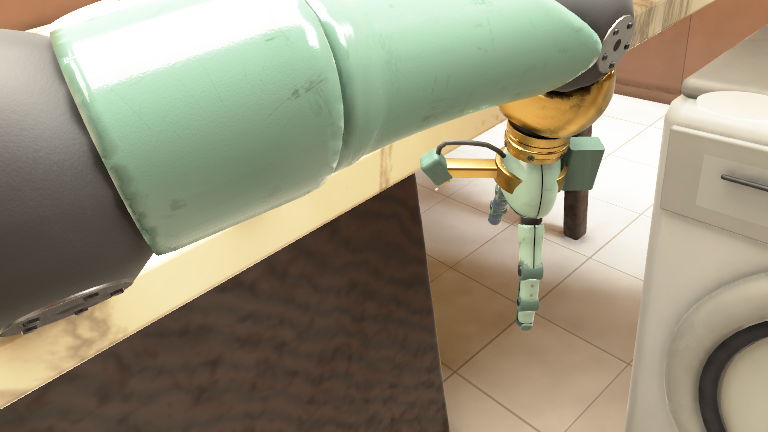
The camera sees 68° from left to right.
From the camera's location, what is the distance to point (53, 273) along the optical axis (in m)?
0.144

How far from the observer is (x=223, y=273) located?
548 millimetres

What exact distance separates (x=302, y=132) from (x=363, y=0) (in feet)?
0.177

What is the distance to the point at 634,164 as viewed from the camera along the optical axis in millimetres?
2173

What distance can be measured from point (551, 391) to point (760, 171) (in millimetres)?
882

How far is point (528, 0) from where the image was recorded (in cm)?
23.4

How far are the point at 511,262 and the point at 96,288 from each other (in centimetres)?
171.5

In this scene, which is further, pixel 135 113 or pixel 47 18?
pixel 47 18

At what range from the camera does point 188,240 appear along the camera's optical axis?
0.570 ft

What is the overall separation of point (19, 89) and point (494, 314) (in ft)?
5.139

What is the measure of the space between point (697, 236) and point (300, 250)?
524 mm

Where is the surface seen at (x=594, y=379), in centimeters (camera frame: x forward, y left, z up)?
(138.8, -50.8, -39.5)

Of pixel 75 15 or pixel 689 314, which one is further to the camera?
pixel 75 15

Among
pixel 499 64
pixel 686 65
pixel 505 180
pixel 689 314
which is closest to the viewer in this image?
pixel 499 64

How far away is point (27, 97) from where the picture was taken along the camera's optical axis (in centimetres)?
13.8

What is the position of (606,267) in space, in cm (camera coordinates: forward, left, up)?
(171.6, -66.4, -15.4)

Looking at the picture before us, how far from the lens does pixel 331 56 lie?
0.163 metres

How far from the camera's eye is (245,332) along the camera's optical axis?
79.7cm

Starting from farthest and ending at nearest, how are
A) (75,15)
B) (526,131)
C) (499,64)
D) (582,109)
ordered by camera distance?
(75,15), (526,131), (582,109), (499,64)

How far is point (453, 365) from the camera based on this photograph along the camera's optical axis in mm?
1488

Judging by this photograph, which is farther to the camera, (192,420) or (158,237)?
(192,420)

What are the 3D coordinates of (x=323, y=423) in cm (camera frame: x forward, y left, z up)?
(97.4, 10.2, -35.2)

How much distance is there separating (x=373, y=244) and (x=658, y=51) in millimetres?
2129
